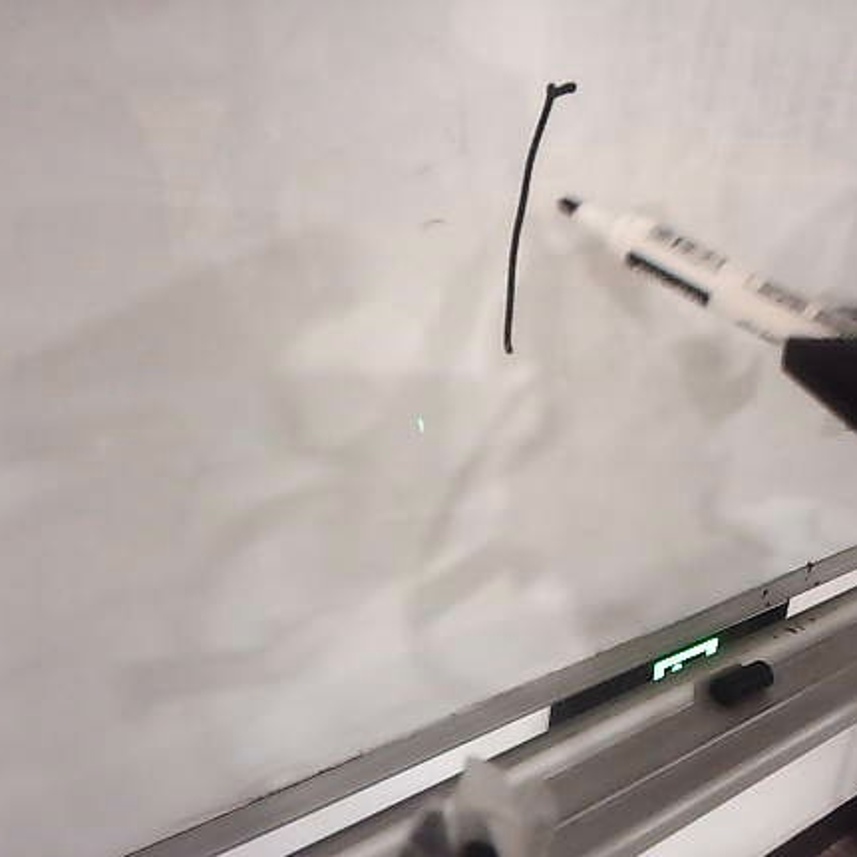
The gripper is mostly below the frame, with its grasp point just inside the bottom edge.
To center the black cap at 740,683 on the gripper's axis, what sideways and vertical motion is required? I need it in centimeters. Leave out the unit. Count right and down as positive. 11.2, 23.8
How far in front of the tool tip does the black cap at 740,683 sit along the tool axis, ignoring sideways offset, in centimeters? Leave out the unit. 29.3
